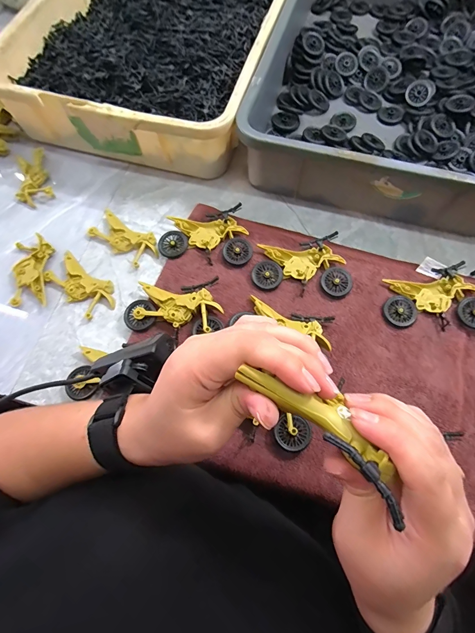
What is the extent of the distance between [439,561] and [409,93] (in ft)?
1.95

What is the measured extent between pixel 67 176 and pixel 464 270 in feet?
1.84

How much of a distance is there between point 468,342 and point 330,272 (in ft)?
0.57

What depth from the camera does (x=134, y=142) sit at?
44.5cm

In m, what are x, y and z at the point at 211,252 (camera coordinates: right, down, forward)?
(-0.033, -0.083, 0.417)

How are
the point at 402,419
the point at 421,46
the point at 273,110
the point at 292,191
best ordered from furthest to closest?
the point at 421,46 → the point at 273,110 → the point at 292,191 → the point at 402,419

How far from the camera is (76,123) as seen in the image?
445 millimetres

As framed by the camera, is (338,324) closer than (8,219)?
Yes

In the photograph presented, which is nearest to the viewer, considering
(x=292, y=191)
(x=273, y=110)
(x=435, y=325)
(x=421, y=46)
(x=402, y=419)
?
(x=402, y=419)

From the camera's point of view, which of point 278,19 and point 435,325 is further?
point 278,19

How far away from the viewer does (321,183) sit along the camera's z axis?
1.372 feet

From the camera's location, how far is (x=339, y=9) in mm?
608

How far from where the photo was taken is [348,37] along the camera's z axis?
56.2 centimetres

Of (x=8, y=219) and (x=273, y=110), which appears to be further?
(x=273, y=110)

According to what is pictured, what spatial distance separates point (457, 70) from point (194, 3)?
432 mm

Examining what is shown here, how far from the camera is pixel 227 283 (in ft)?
1.34

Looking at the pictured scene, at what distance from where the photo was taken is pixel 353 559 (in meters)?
0.18

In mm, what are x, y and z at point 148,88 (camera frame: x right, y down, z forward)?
(-134, -341, 486)

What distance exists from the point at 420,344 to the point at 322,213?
0.21m

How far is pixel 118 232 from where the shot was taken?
43.3 cm

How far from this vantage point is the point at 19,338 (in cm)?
38.7

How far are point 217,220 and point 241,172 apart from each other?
10.4 cm

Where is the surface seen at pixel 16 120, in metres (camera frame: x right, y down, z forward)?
(-0.333, -0.296, 0.491)
